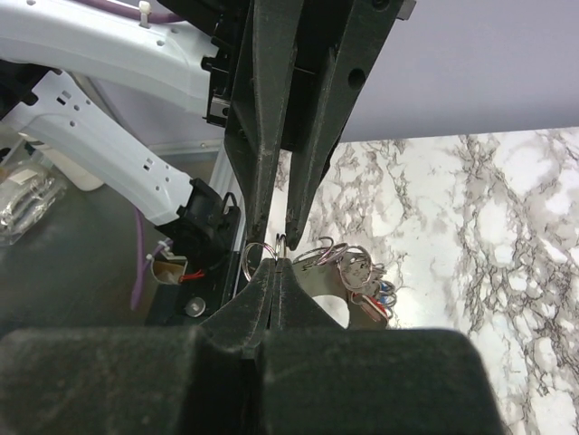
<question>Say the depth of the spot at (123, 79). Answer in centimetres.</question>
<answer>It's roughly 29.0 cm from the lens.</answer>
<question>Would the spot at (187, 242) be farther from the viewpoint than the spot at (540, 60)?</question>
<answer>no</answer>
<question>When you look at this photo, can you tell me which of the two, the spot at (298, 265) or the spot at (278, 352), is positioned farther away from the camera that took it?</question>
<answer>I'd go with the spot at (298, 265).</answer>
<question>Please report the distance between the lens and the spot at (52, 42). Answer in centimetres.</question>
<answer>Maybe 26.8 cm.</answer>
<question>Can you tell how far the spot at (298, 94) is from the camera in centimetres?</question>
<answer>Its depth is about 18.0 cm.</answer>
<question>How far are the spot at (298, 94) and the spot at (278, 352) from each other in centimetres?</question>
<answer>Just about 16.6 cm.</answer>
